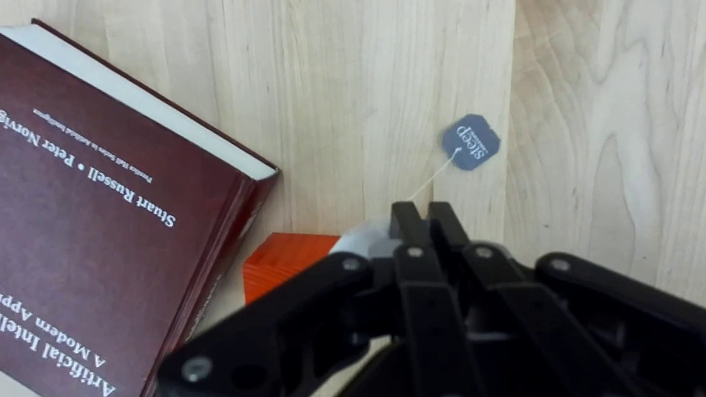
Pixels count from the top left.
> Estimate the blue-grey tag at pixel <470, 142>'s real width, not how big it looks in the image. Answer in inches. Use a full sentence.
In reality, the blue-grey tag at pixel <470, 142> is 1.1 inches wide.
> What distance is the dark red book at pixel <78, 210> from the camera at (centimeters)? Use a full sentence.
From the viewpoint of this photo, the dark red book at pixel <78, 210> is 29.7 centimeters away.
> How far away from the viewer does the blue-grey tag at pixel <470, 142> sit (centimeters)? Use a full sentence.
The camera is separated from the blue-grey tag at pixel <470, 142> by 27.0 centimeters.
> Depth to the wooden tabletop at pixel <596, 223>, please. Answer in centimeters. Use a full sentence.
The wooden tabletop at pixel <596, 223> sits 26.7 centimeters from the camera.
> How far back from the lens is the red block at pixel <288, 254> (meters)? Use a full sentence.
From where the picture was taken, the red block at pixel <288, 254> is about 0.278 meters away.
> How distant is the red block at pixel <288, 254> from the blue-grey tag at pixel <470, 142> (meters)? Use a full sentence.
The blue-grey tag at pixel <470, 142> and the red block at pixel <288, 254> are 0.127 meters apart.
